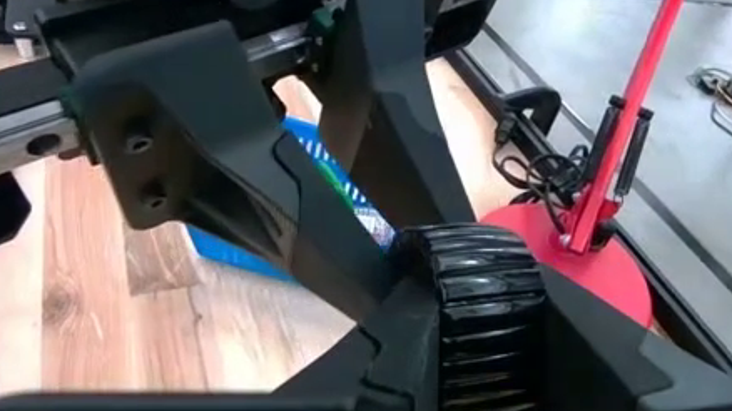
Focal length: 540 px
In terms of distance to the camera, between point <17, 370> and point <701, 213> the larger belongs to point <701, 213>.
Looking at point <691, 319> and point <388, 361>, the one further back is point <691, 319>.
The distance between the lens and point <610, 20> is 347.4 centimeters.
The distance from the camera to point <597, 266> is 39.6 centimeters.
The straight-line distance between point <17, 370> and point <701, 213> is 240.1 centimeters.
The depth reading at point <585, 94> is 263.2 centimeters.
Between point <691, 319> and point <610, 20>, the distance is 365.0 centimeters.
